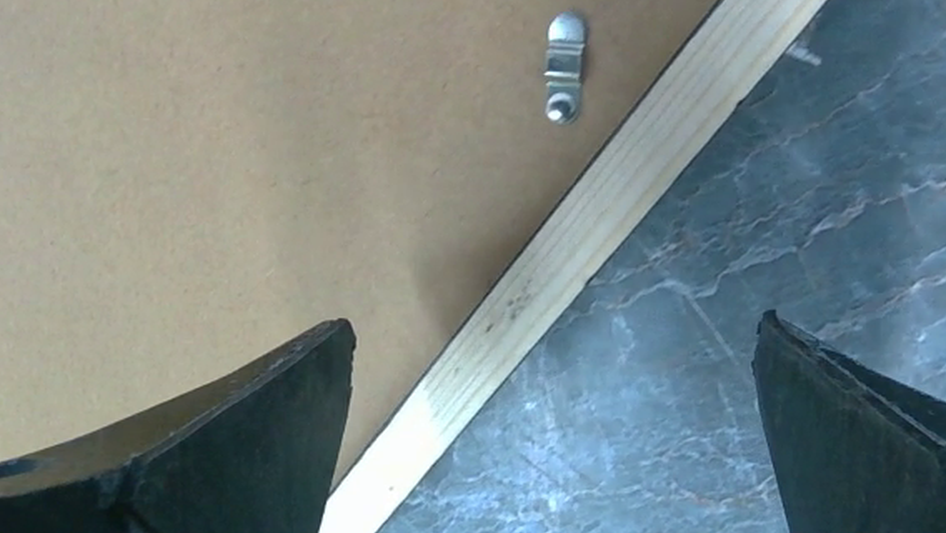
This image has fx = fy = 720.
Prompt: Guess how far the small metal clip near column 568, row 69 is from the lens.
Response: About 15.9 centimetres from the camera.

Prompt: sideways move needed to align with the small metal clip near column 568, row 69?
Response: It's 0.4 centimetres to the right.

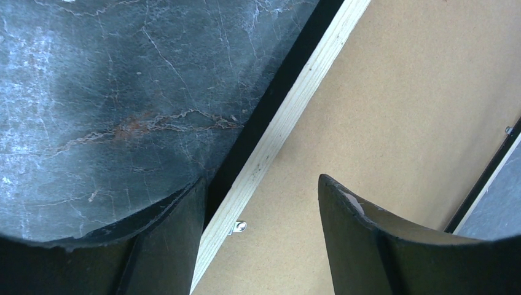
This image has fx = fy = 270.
Prompt: Guess how far the board near column 399, row 92 is from the lens.
Response: About 18.8 centimetres from the camera.

Prompt: sideways move needed to align with the board near column 399, row 92?
Response: It's 9.8 centimetres to the right.

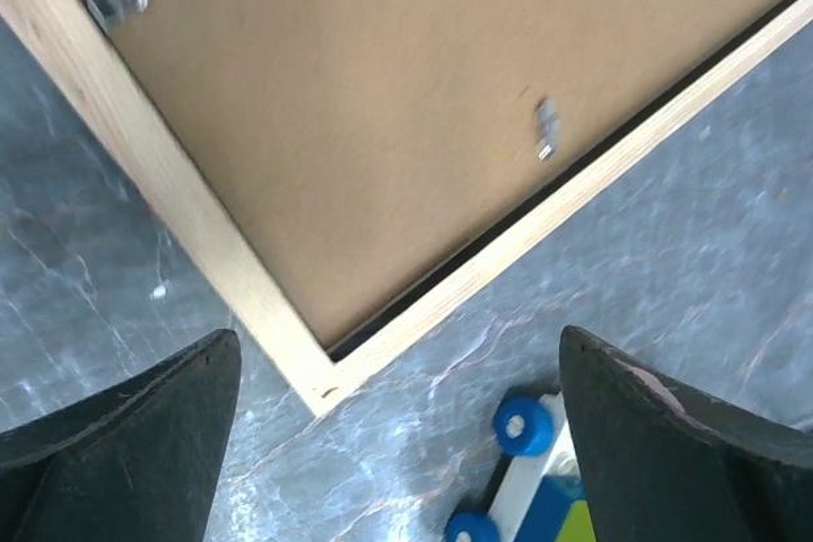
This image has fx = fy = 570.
Prompt: Guess how far the toy car near column 534, row 507 is from the lens.
Response: About 26.6 centimetres from the camera.

Prompt: sideways move needed to align with the toy car near column 534, row 507?
Response: It's 6.3 centimetres to the right.

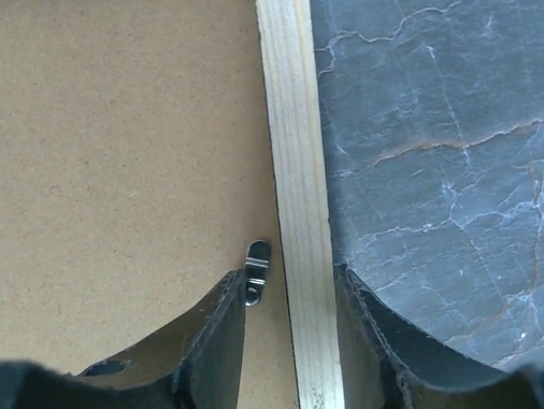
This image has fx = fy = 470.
Prompt: Guess how far the rail near column 288, row 129 is from the lens.
Response: About 14.9 centimetres from the camera.

